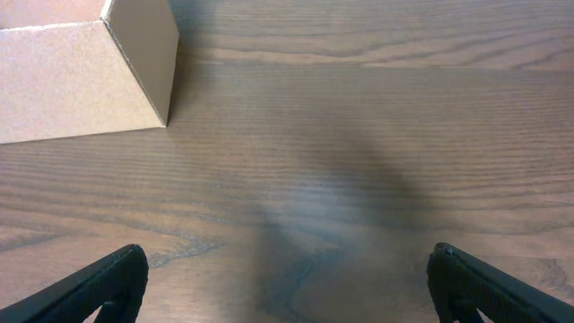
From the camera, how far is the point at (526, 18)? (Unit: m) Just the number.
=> 0.32
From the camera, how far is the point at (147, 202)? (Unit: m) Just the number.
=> 0.21
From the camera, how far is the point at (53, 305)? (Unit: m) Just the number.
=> 0.06
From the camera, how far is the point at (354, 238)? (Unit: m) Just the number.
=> 0.19
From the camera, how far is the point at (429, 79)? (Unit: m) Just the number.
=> 0.27
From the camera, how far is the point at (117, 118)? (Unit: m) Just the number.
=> 0.23
